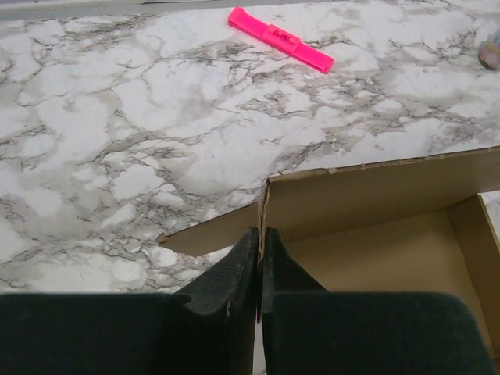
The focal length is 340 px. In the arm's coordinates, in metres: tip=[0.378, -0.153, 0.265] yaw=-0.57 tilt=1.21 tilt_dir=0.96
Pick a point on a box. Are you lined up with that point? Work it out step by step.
Box: at (433, 253)
Spot straight below the gripper: (244, 280)
Error right in the picture ≈ 0.222 m
Error up in the picture ≈ 0.031 m
Picture right, in the arm's axes = (cos(yaw), sin(yaw)) = (cos(-0.57), sin(-0.57)) = (0.842, -0.540)
Picture up, in the arm's axes = (-sin(yaw), cos(yaw)) = (0.540, 0.842)
Move = error right · picture right + error up · picture up = 0.222 · (0.842, -0.540) + 0.031 · (0.540, 0.842) = (0.204, -0.094) m
New position = tip + move = (0.378, -0.153) + (0.204, -0.094) = (0.582, -0.247) m
Length of the move = √(0.204² + (-0.094)²) = 0.225 m
Lined up (within 0.02 m)? 0.225 ≥ 0.02, so no
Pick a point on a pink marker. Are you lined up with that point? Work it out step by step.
Pink marker: at (267, 33)
Spot straight below the gripper: (244, 280)
Error right in the picture ≈ 0.020 m
Error up in the picture ≈ 0.331 m
Picture right, in the arm's axes = (cos(yaw), sin(yaw)) = (cos(-0.57), sin(-0.57)) = (0.842, -0.540)
Picture up, in the arm's axes = (-sin(yaw), cos(yaw)) = (0.540, 0.842)
Move = error right · picture right + error up · picture up = 0.020 · (0.842, -0.540) + 0.331 · (0.540, 0.842) = (0.196, 0.268) m
New position = tip + move = (0.378, -0.153) + (0.196, 0.268) = (0.574, 0.115) m
Length of the move = √(0.196² + 0.268²) = 0.332 m
Lined up (within 0.02 m)? 0.332 ≥ 0.02, so no
